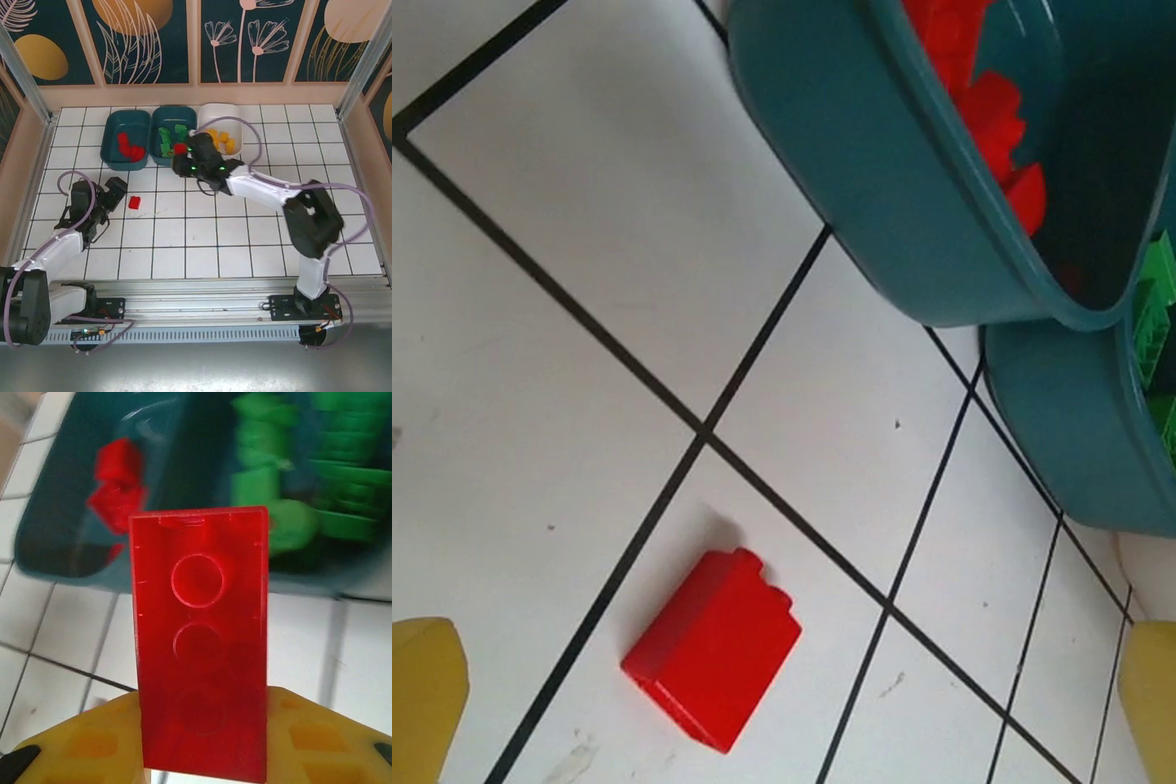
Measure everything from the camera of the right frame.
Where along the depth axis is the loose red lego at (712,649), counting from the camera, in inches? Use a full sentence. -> Measured from the camera, the loose red lego at (712,649) is 6.5 inches away.
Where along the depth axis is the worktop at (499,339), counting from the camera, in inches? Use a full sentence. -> Measured from the camera, the worktop at (499,339) is 5.8 inches away.
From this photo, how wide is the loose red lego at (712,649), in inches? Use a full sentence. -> The loose red lego at (712,649) has a width of 1.4 inches.
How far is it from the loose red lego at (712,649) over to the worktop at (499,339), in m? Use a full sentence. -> Taking depth into account, the loose red lego at (712,649) and the worktop at (499,339) are 0.089 meters apart.
